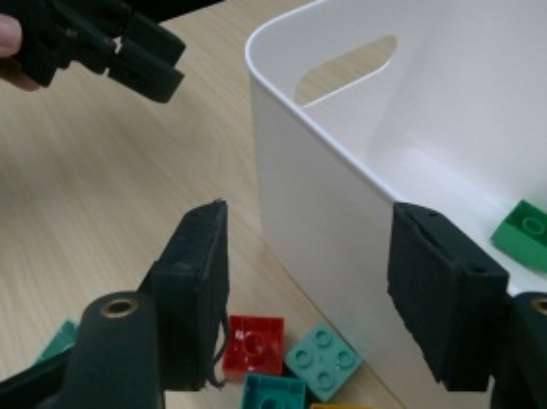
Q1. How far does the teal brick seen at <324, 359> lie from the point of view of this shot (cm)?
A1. 23

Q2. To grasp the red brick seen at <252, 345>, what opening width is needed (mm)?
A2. 31

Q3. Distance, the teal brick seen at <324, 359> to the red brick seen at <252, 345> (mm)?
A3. 40

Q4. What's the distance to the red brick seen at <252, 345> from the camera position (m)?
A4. 0.23

